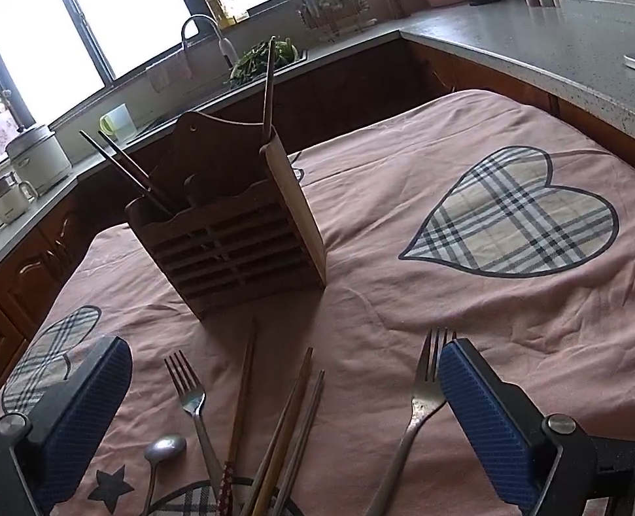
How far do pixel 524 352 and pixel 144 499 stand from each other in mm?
282

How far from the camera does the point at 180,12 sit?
177.4cm

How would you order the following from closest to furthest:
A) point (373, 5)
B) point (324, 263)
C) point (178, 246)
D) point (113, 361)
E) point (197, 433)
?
1. point (113, 361)
2. point (197, 433)
3. point (178, 246)
4. point (324, 263)
5. point (373, 5)

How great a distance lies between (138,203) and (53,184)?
1.60 m

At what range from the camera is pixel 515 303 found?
0.26 meters

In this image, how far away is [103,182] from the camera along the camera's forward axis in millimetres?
1496

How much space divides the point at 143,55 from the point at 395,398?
2.28 meters

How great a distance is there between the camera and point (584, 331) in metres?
0.22

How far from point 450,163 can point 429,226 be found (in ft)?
0.41

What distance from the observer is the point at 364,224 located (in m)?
0.43

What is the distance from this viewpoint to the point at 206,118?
1.147ft

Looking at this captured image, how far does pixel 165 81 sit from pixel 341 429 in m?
1.98

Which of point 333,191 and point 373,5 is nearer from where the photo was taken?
point 333,191

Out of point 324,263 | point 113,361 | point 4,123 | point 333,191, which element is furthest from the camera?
point 4,123

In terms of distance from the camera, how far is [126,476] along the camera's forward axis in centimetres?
25.7

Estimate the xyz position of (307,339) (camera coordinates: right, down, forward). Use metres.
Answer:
(-0.008, 0.067, 0.325)

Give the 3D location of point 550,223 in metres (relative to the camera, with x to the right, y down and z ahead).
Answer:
(0.199, -0.025, 0.300)

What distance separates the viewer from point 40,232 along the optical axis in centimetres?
122.7

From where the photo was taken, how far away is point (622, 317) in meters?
0.21

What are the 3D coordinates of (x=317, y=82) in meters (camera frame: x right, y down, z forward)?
(0.008, -0.613, 1.319)

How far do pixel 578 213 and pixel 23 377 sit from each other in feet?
2.17

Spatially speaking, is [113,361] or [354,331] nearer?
[113,361]

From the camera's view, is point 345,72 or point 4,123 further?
point 4,123
